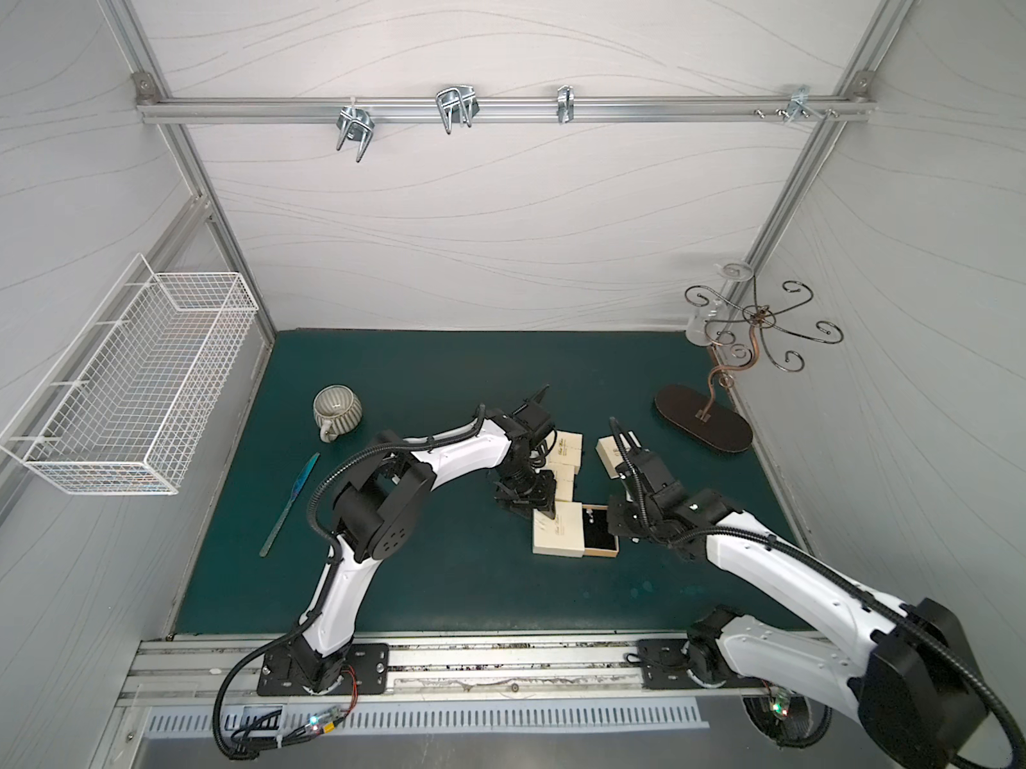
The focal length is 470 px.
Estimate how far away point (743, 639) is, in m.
0.618
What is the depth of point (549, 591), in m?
0.832
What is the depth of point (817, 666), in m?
0.515
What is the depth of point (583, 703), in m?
0.725
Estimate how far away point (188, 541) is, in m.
0.881
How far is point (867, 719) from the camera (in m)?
0.445
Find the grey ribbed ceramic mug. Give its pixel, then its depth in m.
(337, 406), 1.074 m
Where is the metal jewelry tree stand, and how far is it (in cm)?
(742, 320), 82.4 cm
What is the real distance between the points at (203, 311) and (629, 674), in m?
0.939
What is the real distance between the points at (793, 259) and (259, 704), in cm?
129.2
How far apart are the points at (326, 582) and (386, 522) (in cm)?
14.6
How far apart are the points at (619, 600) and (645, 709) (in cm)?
15.8
